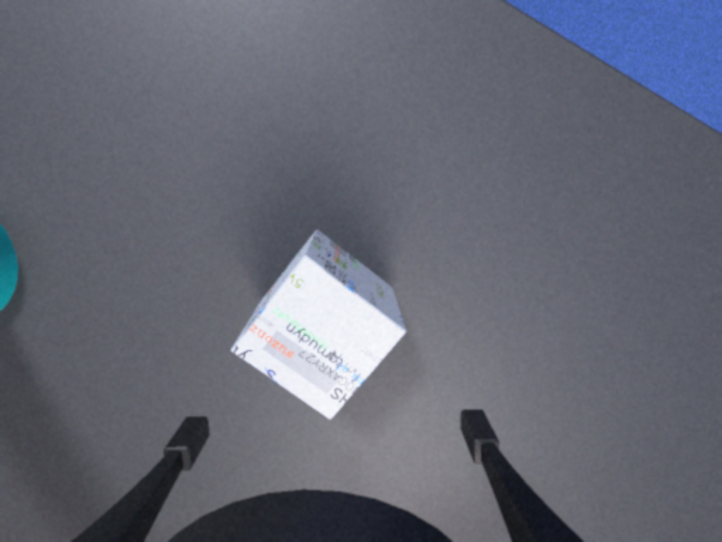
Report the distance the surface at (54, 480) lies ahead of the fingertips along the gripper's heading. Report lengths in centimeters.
15.9
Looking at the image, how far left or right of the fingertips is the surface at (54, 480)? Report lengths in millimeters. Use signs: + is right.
-212
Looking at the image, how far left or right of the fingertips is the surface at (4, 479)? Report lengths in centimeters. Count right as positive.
-24.6
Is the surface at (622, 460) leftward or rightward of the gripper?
right
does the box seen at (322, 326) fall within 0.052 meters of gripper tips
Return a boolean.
False
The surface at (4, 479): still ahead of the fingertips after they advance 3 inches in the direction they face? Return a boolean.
True
